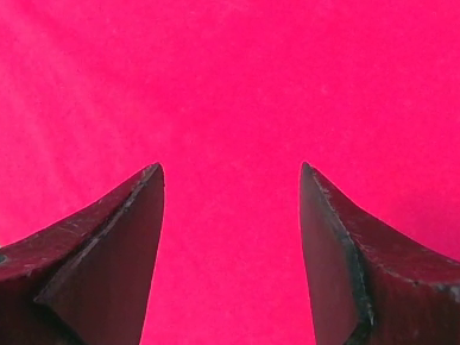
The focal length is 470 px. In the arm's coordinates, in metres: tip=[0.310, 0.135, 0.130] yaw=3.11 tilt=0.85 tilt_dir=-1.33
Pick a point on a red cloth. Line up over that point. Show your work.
Red cloth: pixel (385, 11)
Spot straight below the gripper: (299, 138)
Gap right in the picture ≈ 0.045 m
Gap up in the picture ≈ 0.068 m
Picture right, in the arm's axes = (cos(yaw), sin(yaw)) = (cos(3.11), sin(3.11)) = (-1.000, 0.032)
Picture up, in the arm's axes = (-sin(yaw), cos(yaw)) = (-0.032, -1.000)
Move = gap right · picture right + gap up · picture up = 0.045 · (-1.000, 0.032) + 0.068 · (-0.032, -1.000) = (-0.047, -0.067) m
Target = tip + move = (0.310, 0.135) + (-0.047, -0.067) = (0.263, 0.068) m
Length of the move = √((-0.047)² + (-0.067)²) = 0.082 m
Already lined up (within 0.02 m)? 0.082 ≥ 0.02, so no
